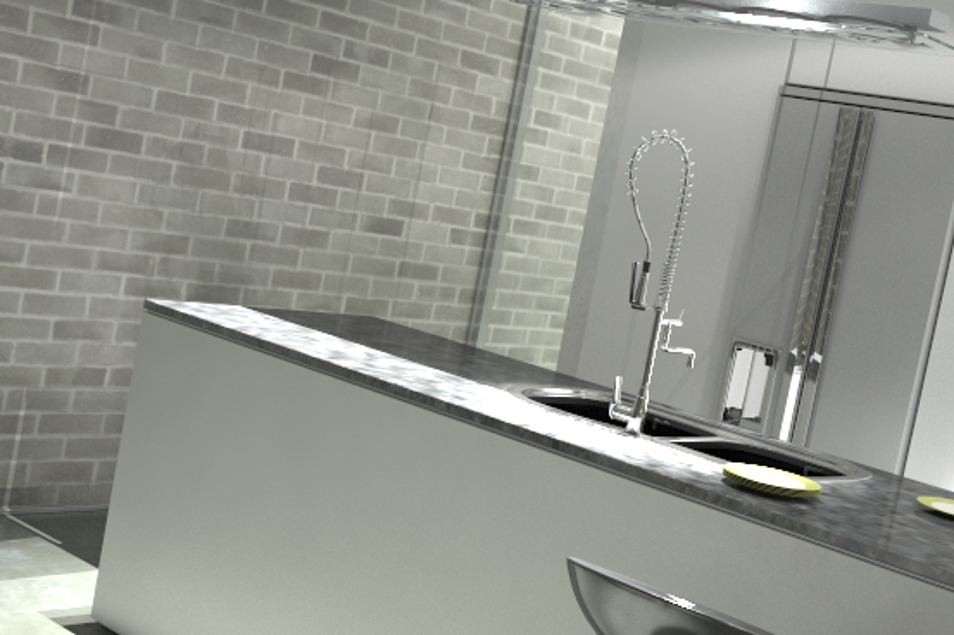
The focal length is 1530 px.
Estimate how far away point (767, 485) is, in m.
3.311
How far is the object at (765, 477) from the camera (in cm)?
331.9
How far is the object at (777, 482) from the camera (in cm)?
331.9
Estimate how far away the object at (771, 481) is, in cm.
331.9
